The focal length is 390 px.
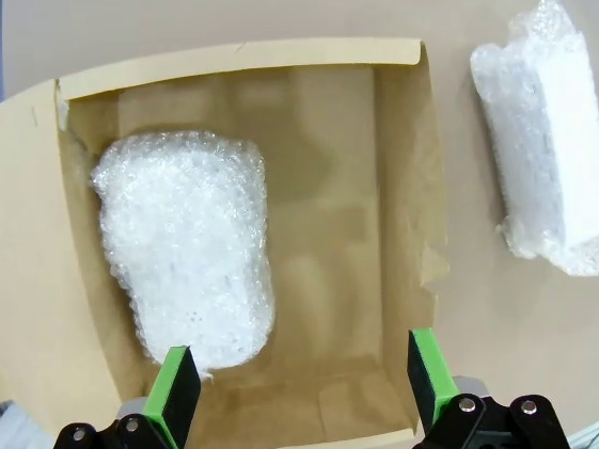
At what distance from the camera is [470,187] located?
0.281 m

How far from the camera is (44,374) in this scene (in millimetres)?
201

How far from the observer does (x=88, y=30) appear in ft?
0.751

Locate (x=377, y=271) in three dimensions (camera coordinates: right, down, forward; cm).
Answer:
(5.8, 3.5, 28.5)

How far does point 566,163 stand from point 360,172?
14.1cm

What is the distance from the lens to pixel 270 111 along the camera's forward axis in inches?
9.95

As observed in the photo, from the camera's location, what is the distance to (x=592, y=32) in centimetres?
25.8

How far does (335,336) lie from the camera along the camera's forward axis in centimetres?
29.4

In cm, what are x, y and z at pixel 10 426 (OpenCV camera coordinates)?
(-114.1, 78.2, 106.6)

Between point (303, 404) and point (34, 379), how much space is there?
0.194 metres

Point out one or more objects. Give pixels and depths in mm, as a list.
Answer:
- cardboard box (399, 190): 236 mm

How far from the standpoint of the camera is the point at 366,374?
0.295 meters

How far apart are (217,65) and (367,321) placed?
0.714 feet

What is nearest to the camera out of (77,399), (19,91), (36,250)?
(36,250)

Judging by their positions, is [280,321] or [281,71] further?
[280,321]

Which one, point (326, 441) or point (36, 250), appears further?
point (326, 441)

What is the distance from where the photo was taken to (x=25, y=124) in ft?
0.536

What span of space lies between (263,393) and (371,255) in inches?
5.25
